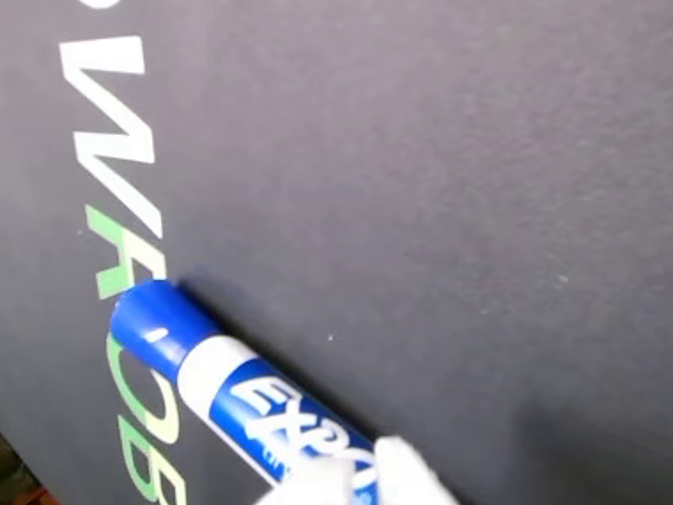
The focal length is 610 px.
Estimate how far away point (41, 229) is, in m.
0.212
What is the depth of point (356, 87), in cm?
9.7
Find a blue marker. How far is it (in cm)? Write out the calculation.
Position in the image: (248, 403)
Edges: (247, 459), (307, 395)
Size in pixels = √((307 − 247)² + (459 − 395)²) = 88 px
True size ≈ 1.7 cm
Distance = focal length × true size ÷ size in pixels = 610 × 1.7 ÷ 88 = 11.8 cm
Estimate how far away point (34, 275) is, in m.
0.231
